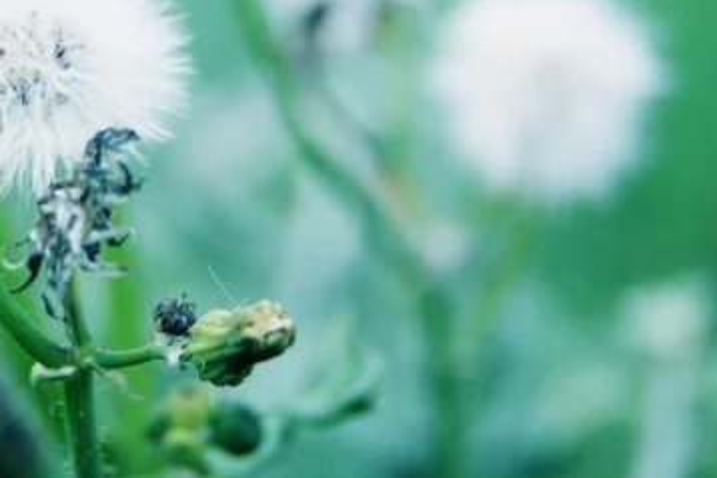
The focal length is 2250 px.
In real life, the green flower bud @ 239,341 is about 0.011 metres long.
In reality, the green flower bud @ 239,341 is 0.007 metres wide.
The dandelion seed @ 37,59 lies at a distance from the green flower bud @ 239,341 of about 0.041 metres.
